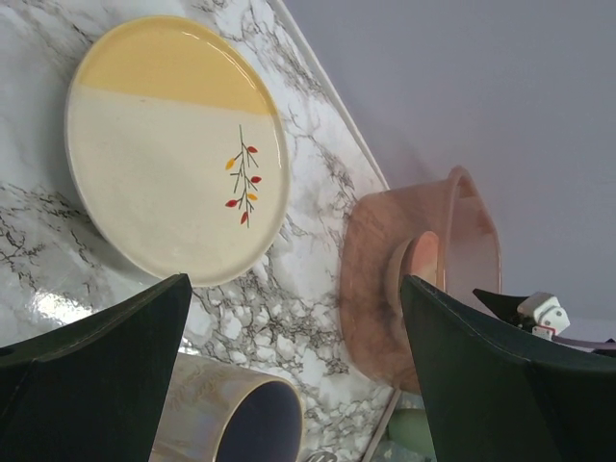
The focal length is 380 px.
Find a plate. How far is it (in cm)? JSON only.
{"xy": [178, 159], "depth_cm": 28.7}
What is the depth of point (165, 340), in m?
0.124
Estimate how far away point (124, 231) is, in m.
0.250
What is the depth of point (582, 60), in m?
0.422
